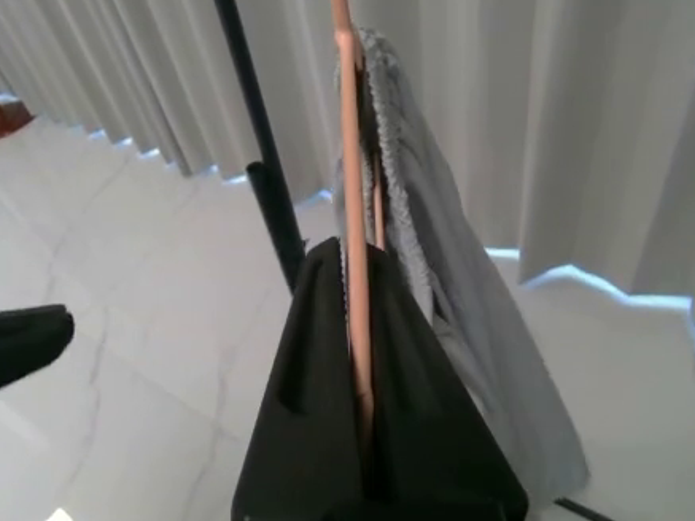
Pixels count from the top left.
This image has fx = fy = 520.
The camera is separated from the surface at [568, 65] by 1.0 m.
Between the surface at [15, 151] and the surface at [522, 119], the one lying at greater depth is the surface at [15, 151].
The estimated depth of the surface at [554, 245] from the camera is 1.3 m.
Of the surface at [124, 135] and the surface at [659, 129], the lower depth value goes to the surface at [659, 129].
